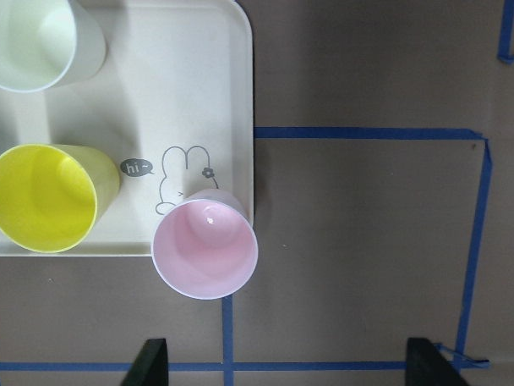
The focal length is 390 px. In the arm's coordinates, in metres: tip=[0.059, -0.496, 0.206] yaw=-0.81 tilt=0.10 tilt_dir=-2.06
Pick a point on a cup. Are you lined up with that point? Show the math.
Cup: pixel (204, 245)
Where the gripper would land: (267, 219)
Gap right in the picture ≈ -0.060 m
Gap up in the picture ≈ -0.023 m
Picture right, in the arm's axes = (cos(yaw), sin(yaw)) = (cos(-0.81), sin(-0.81)) = (0.689, -0.724)
Picture up, in the arm's axes = (-sin(yaw), cos(yaw)) = (0.724, 0.689)
Move = gap right × picture right + gap up × picture up = -0.060 × (0.689, -0.724) + (-0.023) × (0.724, 0.689) = (-0.058, 0.028) m
Target = tip + move = (0.059, -0.496) + (-0.058, 0.028) = (0.001, -0.468) m
Distance to move = √((-0.058)² + 0.028²) = 0.064 m
Lined up (within 0.02 m)? 0.064 ≥ 0.02, so no
